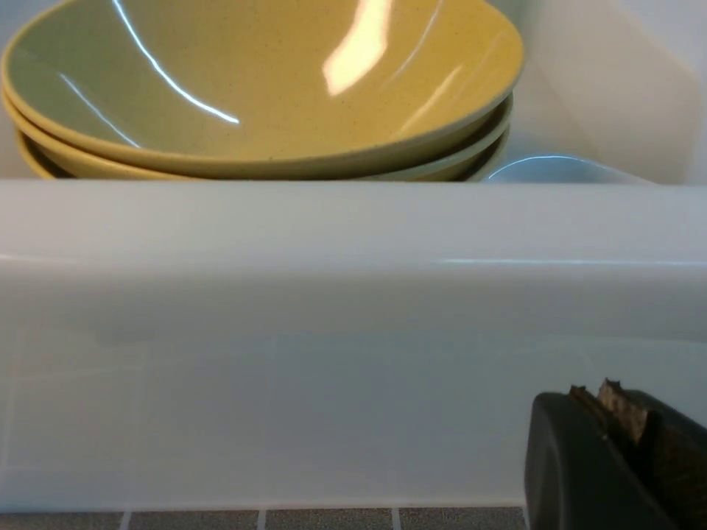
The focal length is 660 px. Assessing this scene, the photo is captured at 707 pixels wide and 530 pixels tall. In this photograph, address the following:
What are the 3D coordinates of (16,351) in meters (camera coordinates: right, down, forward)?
(-0.082, 0.021, 0.161)

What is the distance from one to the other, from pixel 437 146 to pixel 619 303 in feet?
0.394

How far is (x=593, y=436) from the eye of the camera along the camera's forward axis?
0.098 metres

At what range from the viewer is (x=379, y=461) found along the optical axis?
0.212 metres

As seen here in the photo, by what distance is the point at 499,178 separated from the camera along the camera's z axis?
0.361 metres

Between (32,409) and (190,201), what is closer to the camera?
(190,201)

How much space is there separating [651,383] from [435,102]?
203 mm

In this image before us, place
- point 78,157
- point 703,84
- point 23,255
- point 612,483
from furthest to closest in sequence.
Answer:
1. point 703,84
2. point 78,157
3. point 23,255
4. point 612,483

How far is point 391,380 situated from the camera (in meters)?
0.174

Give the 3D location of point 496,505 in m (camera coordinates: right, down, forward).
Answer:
(0.051, 0.087, 0.242)

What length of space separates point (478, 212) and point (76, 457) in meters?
0.147

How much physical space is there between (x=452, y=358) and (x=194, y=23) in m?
0.279

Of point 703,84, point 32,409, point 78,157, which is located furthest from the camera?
point 703,84

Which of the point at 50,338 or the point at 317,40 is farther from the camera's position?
the point at 317,40

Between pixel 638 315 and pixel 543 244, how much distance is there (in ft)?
0.088

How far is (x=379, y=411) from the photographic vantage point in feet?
0.611

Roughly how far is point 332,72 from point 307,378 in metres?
0.251

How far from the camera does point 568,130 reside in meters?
0.490

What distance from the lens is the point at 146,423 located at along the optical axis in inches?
7.46

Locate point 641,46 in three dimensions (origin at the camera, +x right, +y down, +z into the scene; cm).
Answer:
(17.8, -13.5, 41.9)

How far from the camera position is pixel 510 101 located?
0.287 m

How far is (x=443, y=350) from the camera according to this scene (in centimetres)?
16.3

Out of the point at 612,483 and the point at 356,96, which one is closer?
the point at 612,483
